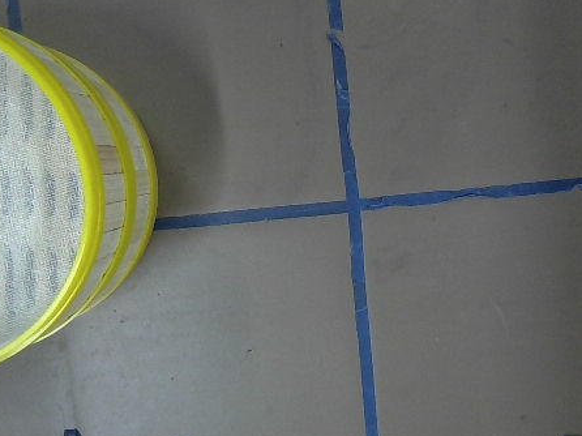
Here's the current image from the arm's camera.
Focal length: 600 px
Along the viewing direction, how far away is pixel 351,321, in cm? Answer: 48.2 cm
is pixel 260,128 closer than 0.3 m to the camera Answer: no
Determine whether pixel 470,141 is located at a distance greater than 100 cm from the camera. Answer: no
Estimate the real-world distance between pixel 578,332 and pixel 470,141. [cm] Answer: 17.9 cm
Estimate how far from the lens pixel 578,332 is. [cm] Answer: 47.2 cm
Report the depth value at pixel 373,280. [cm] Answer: 47.7 cm
